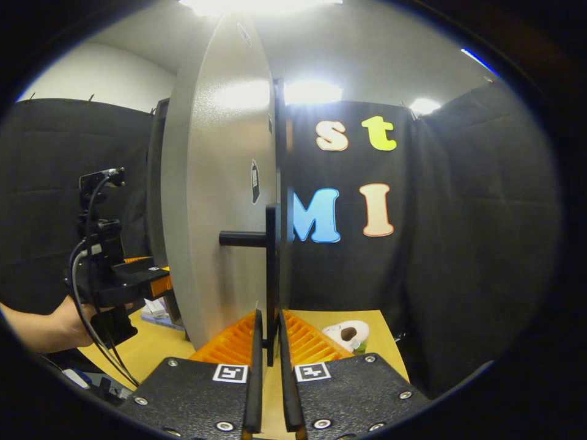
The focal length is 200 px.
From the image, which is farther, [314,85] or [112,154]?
[314,85]

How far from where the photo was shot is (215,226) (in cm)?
10.1

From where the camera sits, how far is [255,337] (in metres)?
0.092

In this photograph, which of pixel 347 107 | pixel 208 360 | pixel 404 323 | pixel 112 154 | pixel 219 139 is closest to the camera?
pixel 208 360

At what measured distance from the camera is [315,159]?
1.001 m

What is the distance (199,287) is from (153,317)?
2.572 feet

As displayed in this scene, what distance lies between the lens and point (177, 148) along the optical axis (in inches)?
2.84

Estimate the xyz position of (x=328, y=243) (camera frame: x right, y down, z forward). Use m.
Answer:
(0.172, 0.130, 0.948)

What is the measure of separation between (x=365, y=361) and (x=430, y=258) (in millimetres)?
988

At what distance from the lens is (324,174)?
38.85 inches

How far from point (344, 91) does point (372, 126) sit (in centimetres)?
35.8

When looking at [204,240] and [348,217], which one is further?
[348,217]

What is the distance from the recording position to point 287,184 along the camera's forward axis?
407 mm

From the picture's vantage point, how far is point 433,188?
0.811 metres

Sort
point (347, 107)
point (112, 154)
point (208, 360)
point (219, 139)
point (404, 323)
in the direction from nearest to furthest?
1. point (208, 360)
2. point (219, 139)
3. point (112, 154)
4. point (404, 323)
5. point (347, 107)

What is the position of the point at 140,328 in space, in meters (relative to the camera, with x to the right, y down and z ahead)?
(-0.580, 0.489, 0.475)

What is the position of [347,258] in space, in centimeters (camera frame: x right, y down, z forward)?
(27.0, 21.2, 93.6)

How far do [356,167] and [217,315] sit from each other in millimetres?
1031

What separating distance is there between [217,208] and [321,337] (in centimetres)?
10.1

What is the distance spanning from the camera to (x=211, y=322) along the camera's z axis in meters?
0.089

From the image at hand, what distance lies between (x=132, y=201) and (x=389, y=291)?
142.8 centimetres

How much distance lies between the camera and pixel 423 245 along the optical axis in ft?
2.757

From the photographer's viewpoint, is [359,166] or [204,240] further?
[359,166]
